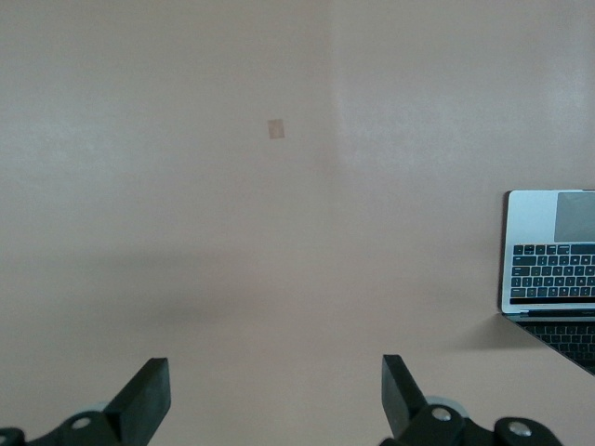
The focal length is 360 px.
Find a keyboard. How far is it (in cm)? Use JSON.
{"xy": [546, 269], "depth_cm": 60.4}
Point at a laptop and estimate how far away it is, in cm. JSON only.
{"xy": [548, 241], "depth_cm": 59.7}
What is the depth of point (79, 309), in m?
0.592
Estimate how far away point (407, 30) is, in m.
0.553
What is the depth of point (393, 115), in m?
0.568
